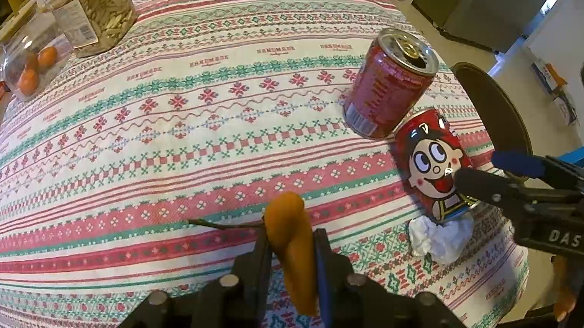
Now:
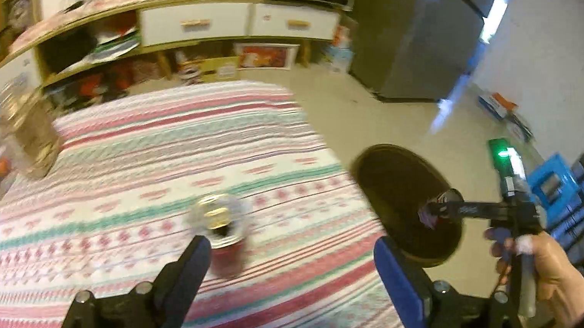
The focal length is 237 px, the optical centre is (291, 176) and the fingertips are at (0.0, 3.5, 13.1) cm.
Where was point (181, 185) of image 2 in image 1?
[307, 45]
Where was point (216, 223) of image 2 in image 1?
[410, 51]
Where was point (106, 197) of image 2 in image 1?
[208, 53]
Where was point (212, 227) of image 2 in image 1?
[410, 55]
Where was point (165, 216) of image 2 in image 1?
[294, 70]
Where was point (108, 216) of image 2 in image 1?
[212, 70]
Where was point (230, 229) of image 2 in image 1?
[422, 63]
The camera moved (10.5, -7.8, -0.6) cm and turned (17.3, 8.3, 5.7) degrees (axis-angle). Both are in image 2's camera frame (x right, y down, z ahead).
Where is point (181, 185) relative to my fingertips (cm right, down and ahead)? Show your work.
Same point in image 1: (307, 45)
Lens distortion: too large to triangulate
Depth by eye ≈ 26.7 cm
Right of the camera ≈ -13.4 cm
Down from the camera ≈ 1.0 cm
From the fingertips = (right, down, depth) - fingertips = (-13.4, 1.0, 26.7) - (0.0, 3.5, 13.1) = (-13.4, -2.5, 13.6) cm
Between the fingers? no
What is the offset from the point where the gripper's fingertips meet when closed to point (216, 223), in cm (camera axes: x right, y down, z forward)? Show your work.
Same point in image 1: (410, 51)
Lens distortion: too large to triangulate
Depth by eye ≈ 16.2 cm
Right of the camera ≈ -5.4 cm
Down from the camera ≈ 3.4 cm
From the fingertips = (right, down, depth) - fingertips = (-5.4, 3.4, 16.2) - (0.0, 3.5, 13.1) = (-5.4, -0.1, 3.1) cm
Between the fingers? no
